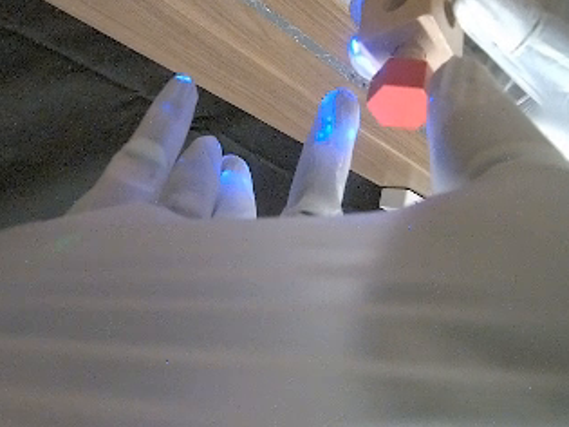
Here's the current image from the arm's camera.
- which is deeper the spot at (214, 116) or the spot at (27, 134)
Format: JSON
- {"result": "spot at (214, 116)"}
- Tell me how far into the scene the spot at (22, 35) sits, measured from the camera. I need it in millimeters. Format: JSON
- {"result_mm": 481}
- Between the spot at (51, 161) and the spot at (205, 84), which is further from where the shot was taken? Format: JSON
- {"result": "spot at (205, 84)"}
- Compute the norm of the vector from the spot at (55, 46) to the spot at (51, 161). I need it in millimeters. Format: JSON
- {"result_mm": 142}
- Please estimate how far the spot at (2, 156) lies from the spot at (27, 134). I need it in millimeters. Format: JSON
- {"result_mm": 39}
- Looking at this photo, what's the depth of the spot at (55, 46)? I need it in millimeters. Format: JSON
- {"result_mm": 504}
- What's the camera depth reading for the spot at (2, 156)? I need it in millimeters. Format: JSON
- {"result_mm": 487}
